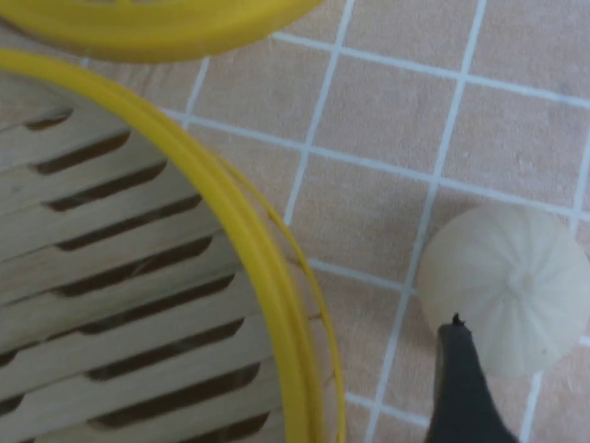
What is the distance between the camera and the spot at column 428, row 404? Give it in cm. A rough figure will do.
17
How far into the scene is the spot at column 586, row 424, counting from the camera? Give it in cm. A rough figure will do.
17
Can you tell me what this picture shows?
A pale, round, bun-like object sits on a beige surface with a white grid, near a slatted round item with a yellow rim, with dark gripper tips at the bottom edge.
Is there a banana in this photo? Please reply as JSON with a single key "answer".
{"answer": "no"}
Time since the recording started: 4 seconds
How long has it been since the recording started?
It has been 4 seconds since the recording started.
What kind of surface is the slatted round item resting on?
A beige surface with white grid lines
